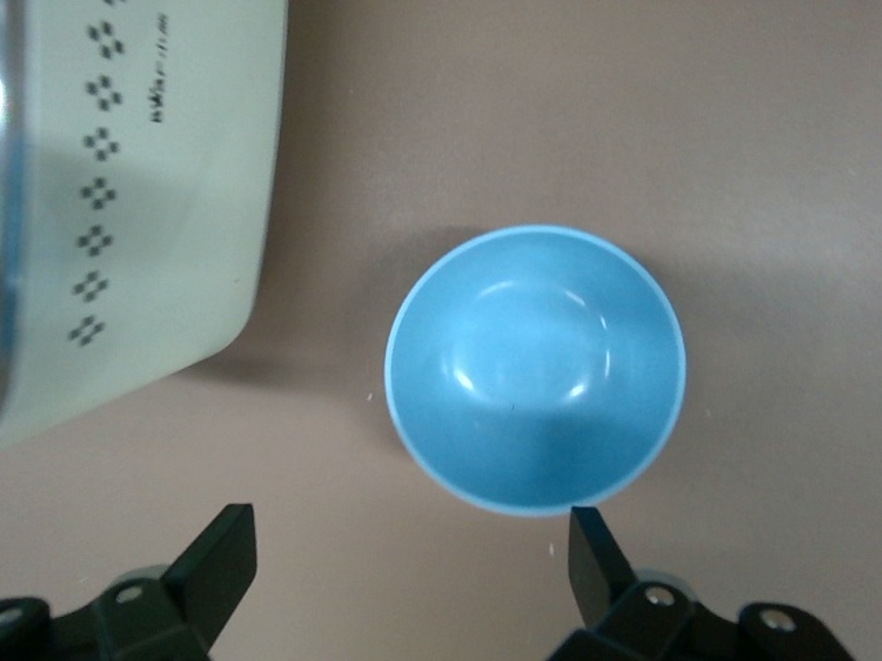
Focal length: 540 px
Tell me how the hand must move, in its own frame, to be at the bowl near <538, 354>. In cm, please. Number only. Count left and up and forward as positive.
[-6, 4, 12]

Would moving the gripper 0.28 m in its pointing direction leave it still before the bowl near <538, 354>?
no

